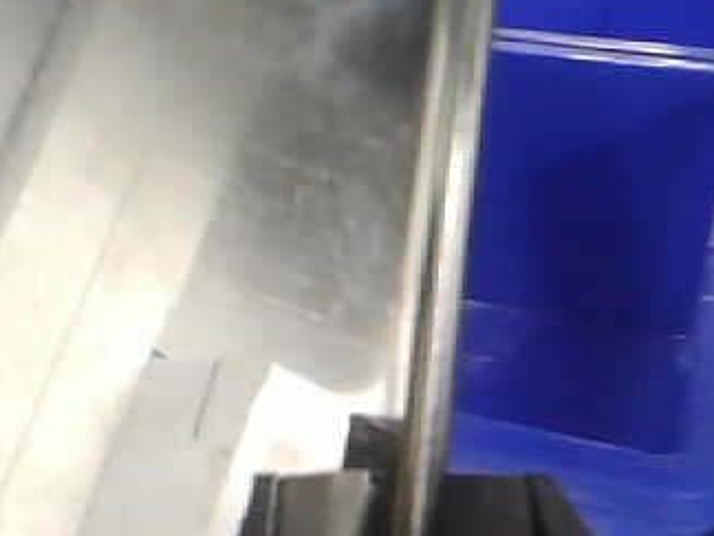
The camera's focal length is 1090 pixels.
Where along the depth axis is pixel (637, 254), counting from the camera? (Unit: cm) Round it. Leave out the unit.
69
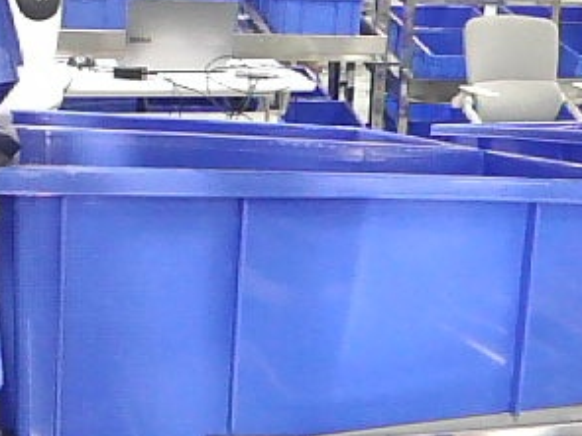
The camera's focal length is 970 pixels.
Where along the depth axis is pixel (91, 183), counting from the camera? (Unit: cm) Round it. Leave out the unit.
55
